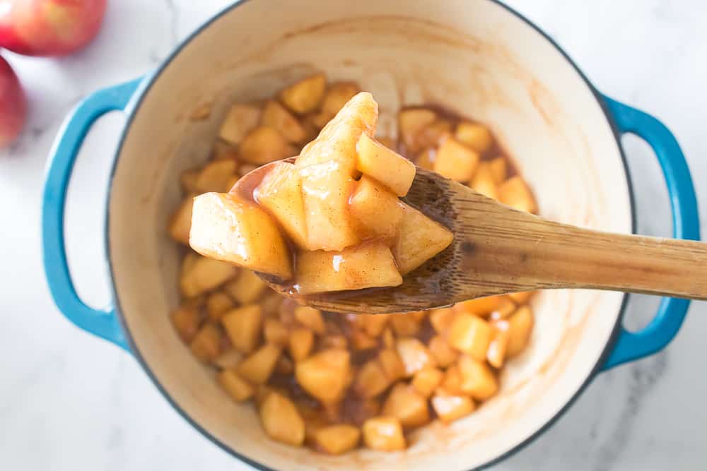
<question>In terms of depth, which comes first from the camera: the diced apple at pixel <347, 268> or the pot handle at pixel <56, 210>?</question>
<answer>the diced apple</answer>
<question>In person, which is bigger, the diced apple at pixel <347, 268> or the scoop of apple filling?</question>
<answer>the scoop of apple filling</answer>
